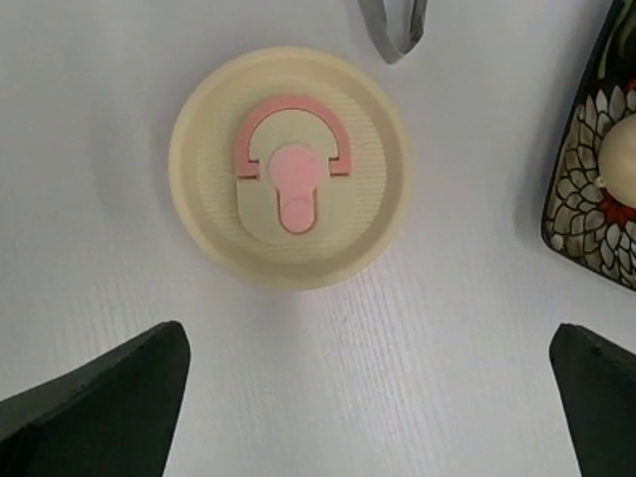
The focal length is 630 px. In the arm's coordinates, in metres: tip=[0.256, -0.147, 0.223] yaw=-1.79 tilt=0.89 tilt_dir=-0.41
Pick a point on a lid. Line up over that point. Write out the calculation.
Lid: pixel (289, 152)
Going straight down, the gripper lands at: (294, 293)
Offset right in the picture: about -0.008 m
Offset up in the picture: about 0.070 m
Picture right, in the arm's axes = (cos(yaw), sin(yaw)) = (cos(-1.79), sin(-1.79)) = (-0.217, -0.976)
Picture up, in the arm's axes = (-sin(yaw), cos(yaw)) = (0.976, -0.217)
Move = offset right * picture right + offset up * picture up = -0.008 * (-0.217, -0.976) + 0.070 * (0.976, -0.217) = (0.070, -0.007) m
Target = tip + move = (0.256, -0.147) + (0.070, -0.007) = (0.326, -0.154) m
Length of the move = sqrt(0.070^2 + (-0.007)^2) = 0.070 m
Lined up to begin with (within 0.02 m)? 0.070 >= 0.02, so no
